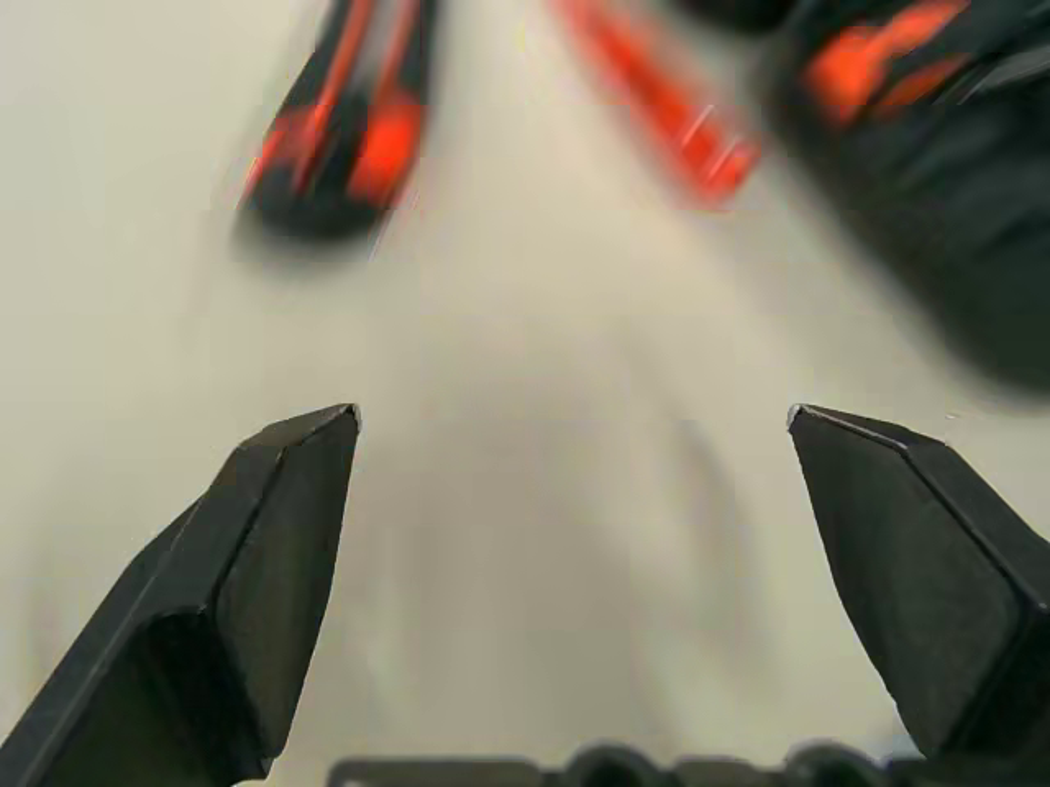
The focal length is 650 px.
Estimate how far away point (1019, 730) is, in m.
0.06
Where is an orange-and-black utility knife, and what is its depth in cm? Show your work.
Pixel: (340, 146)
Edge pixels: (296, 84), (419, 145)
Apparent size = sqrt((419 - 296)^2 + (145 - 84)^2) = 137 px
Real size: about 3.7 cm
Depth = focal length * real size / apparent size = 650 * 3.7 / 137 = 17.6 cm
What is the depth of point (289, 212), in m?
0.16
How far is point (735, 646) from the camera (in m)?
0.14
